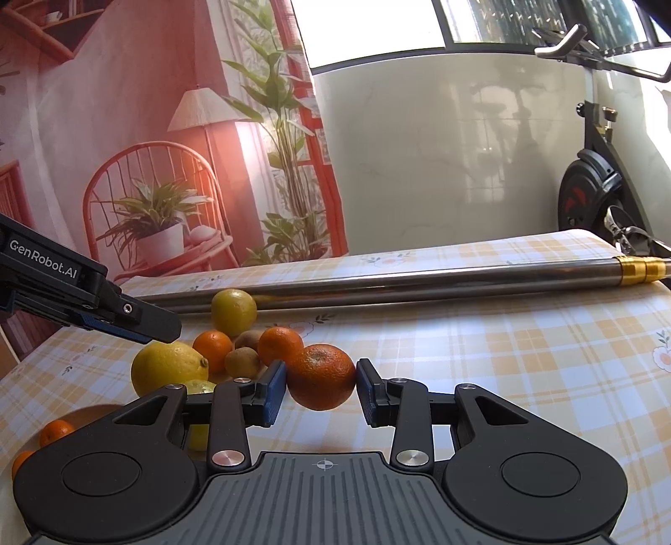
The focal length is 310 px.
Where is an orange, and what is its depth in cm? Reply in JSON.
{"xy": [320, 373], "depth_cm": 12.8}
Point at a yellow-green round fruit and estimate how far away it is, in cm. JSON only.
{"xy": [162, 364], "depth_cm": 19.5}
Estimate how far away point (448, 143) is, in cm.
112.2
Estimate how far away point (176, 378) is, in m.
0.19
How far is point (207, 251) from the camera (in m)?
0.87
